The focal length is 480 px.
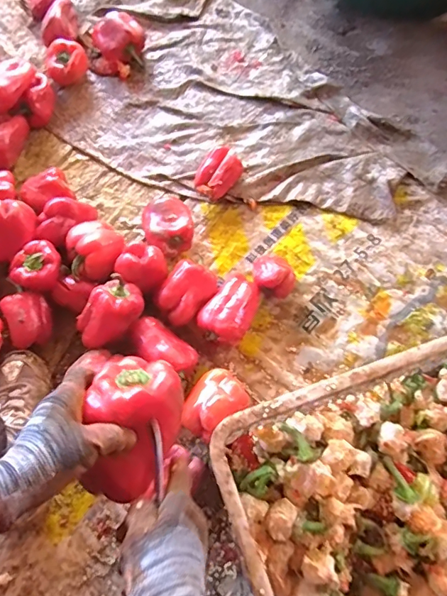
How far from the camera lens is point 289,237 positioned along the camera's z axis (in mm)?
956

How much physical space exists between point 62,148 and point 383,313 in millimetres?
734

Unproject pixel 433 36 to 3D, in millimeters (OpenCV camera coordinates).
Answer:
(528, -659, 1195)

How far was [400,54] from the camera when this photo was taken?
1.16 metres

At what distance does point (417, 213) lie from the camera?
98.8 centimetres

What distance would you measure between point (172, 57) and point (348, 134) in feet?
1.48

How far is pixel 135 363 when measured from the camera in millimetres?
480

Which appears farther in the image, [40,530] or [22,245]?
[22,245]

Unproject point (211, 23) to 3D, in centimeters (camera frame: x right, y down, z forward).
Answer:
(-3.0, -67.5, 114.6)

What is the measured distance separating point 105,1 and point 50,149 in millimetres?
459

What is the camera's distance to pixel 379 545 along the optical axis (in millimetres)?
659

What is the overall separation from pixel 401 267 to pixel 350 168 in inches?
9.15

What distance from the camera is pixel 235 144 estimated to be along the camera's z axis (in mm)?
1027

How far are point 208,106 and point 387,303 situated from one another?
0.57 metres

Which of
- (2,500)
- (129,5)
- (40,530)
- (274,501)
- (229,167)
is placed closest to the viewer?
(2,500)

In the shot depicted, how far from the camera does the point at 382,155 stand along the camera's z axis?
103.0 cm

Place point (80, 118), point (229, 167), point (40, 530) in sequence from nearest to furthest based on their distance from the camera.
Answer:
point (40, 530) < point (229, 167) < point (80, 118)

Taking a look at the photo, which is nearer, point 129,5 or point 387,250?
point 387,250

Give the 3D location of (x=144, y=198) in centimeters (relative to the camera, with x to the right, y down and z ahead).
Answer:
(-16.1, -20.4, 97.1)

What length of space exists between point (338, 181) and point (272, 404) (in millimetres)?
600

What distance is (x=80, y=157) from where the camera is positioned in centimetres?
99.8

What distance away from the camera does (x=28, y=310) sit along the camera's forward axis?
2.650ft
